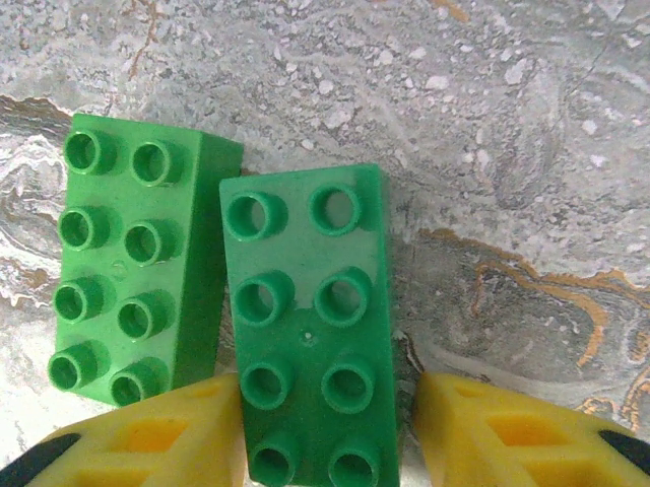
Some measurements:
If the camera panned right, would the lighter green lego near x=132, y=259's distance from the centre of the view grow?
Yes
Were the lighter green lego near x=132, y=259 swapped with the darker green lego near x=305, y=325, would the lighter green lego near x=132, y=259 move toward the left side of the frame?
No
